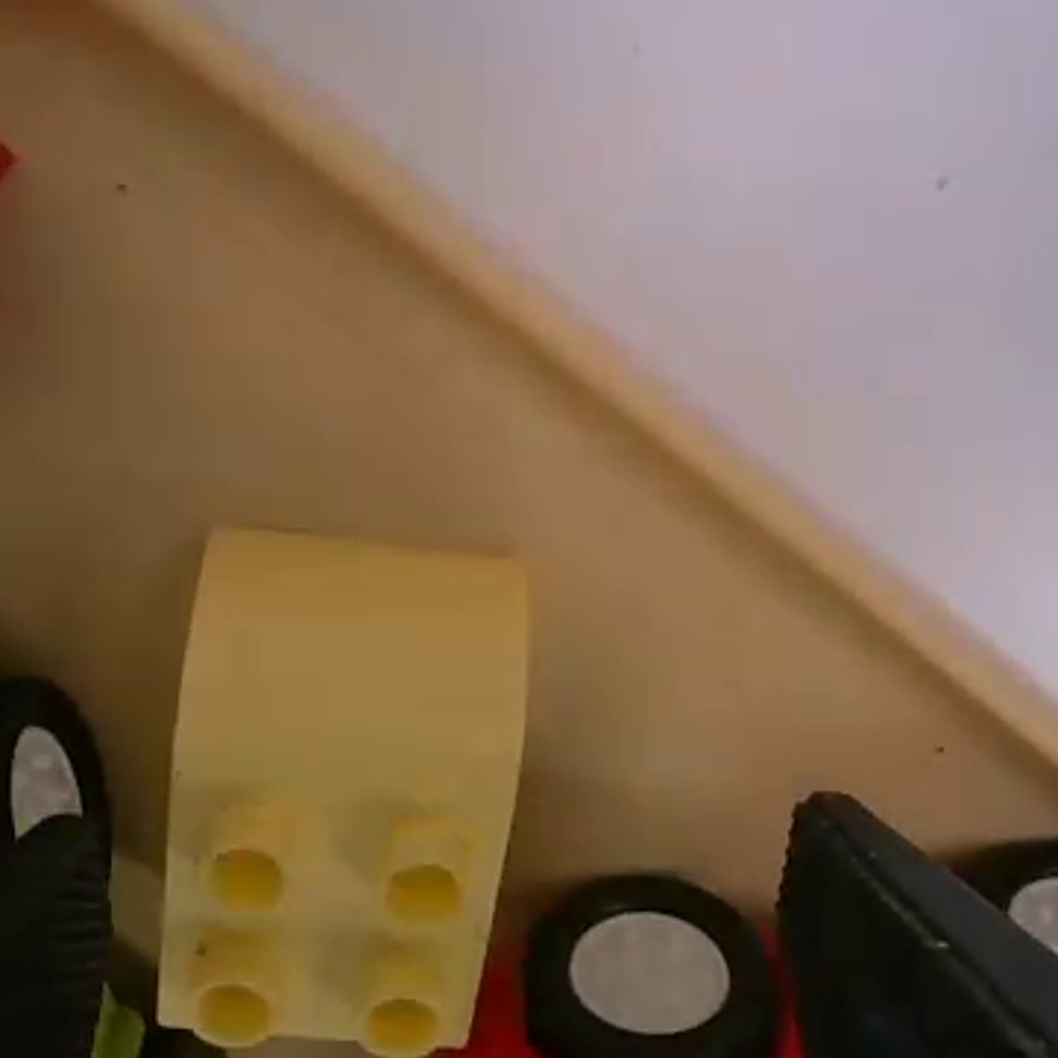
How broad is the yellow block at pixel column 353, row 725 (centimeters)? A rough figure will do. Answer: About 3cm.
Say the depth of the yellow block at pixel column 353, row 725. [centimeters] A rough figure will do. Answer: It's about 10cm away.
